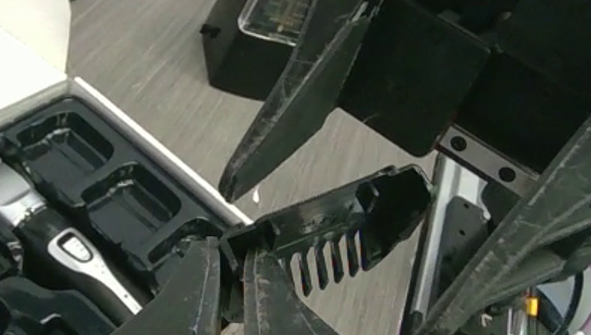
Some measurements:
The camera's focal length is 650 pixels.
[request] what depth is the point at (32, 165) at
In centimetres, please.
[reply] 41.6cm
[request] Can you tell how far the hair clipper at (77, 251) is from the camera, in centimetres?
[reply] 38.0cm
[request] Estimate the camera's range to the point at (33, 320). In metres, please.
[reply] 0.340m
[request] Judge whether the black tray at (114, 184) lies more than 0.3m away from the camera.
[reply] Yep
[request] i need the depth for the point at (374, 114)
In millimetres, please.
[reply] 244mm
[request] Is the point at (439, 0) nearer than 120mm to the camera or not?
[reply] Nope
